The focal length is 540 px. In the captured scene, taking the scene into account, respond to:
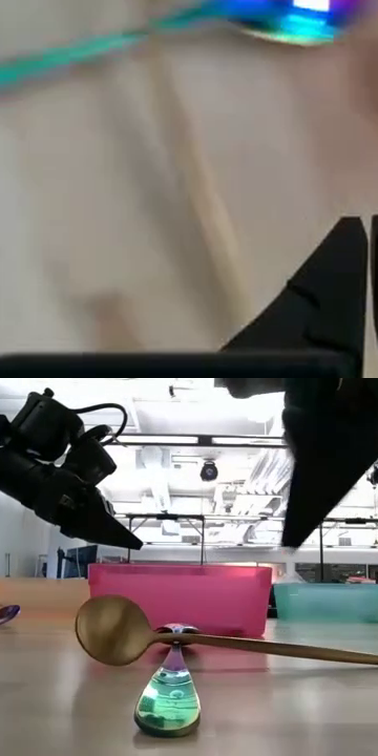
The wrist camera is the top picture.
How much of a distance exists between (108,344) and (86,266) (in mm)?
24

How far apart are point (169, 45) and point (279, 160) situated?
1.96 inches

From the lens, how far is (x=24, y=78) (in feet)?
0.564

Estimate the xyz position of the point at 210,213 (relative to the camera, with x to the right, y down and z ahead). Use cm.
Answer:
(0.7, 0.8, 17.1)

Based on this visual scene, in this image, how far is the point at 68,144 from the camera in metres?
0.172

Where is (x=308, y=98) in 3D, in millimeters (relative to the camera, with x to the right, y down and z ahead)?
(38, -29, 168)

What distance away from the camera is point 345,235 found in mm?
91

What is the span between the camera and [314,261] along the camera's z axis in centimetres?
8.1

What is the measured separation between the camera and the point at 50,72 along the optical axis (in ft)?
0.563

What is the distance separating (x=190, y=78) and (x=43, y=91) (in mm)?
43

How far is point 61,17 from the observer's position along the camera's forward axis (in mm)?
171

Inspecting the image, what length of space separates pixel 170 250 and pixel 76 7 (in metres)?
0.079

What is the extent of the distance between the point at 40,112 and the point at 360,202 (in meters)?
0.102

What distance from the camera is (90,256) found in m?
0.173

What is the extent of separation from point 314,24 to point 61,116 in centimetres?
8.1

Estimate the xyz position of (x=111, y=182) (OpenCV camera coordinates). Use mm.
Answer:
(-22, -2, 172)

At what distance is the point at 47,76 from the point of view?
0.564ft

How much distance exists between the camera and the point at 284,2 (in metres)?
0.154
